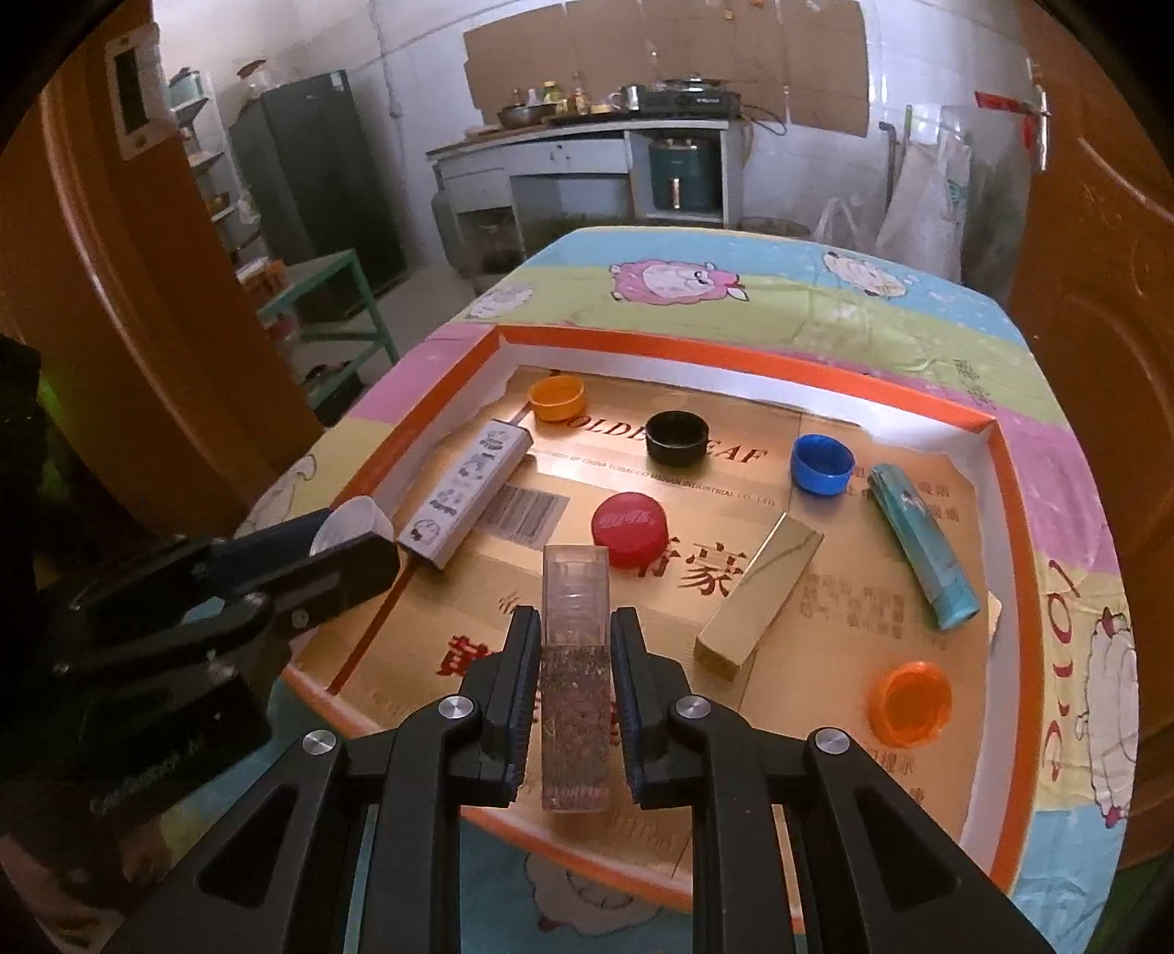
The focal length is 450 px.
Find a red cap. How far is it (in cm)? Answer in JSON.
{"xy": [630, 529], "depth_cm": 16.9}
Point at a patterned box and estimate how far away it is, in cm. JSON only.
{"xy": [464, 495], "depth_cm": 19.6}
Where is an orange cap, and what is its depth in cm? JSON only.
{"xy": [910, 700], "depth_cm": 11.2}
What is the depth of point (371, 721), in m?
0.149
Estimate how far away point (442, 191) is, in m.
1.619
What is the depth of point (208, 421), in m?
0.202
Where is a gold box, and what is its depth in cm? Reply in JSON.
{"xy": [759, 595], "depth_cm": 14.0}
